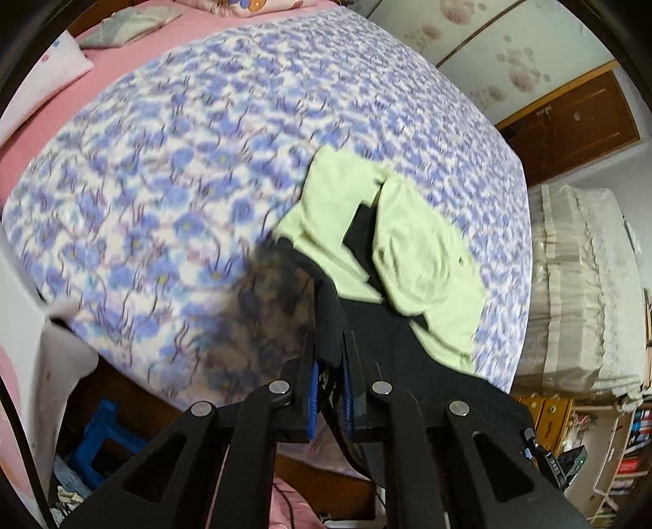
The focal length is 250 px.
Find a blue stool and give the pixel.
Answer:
[102, 431]

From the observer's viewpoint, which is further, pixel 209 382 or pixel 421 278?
pixel 421 278

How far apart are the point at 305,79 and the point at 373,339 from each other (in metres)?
0.672

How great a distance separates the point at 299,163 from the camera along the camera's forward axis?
1.528 ft

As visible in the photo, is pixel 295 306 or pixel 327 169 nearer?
pixel 295 306

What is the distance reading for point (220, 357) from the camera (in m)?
0.346

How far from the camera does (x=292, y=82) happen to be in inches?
20.04

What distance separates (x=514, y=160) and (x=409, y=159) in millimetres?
1082

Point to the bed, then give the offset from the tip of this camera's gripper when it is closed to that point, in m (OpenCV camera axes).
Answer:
[253,134], offset (-0.144, -0.319, 0.304)

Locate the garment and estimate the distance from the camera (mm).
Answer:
(407, 243), 505 mm

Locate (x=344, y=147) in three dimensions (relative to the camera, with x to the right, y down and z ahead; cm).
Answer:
(4.4, -29.5, 52.2)

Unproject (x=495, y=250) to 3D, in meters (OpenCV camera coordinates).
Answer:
(0.576, -0.088, 0.710)

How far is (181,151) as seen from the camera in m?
0.372

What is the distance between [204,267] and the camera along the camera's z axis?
36.1 cm

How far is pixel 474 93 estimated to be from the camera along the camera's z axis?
4.517ft

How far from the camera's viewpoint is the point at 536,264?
1162 mm

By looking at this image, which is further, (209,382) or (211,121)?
(211,121)

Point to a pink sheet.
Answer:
(135, 56)

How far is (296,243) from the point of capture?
1.383 ft

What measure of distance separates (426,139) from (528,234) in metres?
0.701

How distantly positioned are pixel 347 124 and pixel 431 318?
19.95 inches
